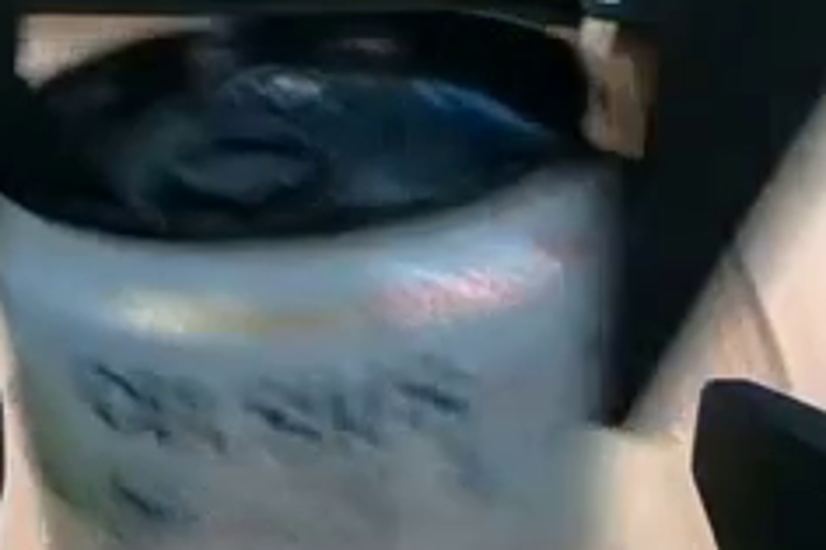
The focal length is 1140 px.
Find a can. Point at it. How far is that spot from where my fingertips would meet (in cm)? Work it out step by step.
Where the fingertips would meet: pixel (365, 421), depth ≈ 10.9 cm
Can: pixel (302, 278), depth ≈ 7.6 cm
Forward = object depth - fingertip depth = 7.6 - 10.9 = -3.3 cm
Right of the fingertips ≈ -0.7 cm
Down from the fingertips ≈ -1.5 cm
Straight-line distance = √(forward² + right² + down²) = √((-3.3)² + (-0.7)² + (-1.5)²) = 3.7 cm
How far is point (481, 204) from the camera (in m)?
0.08
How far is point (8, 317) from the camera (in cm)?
9.0
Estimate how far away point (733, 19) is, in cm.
7.6
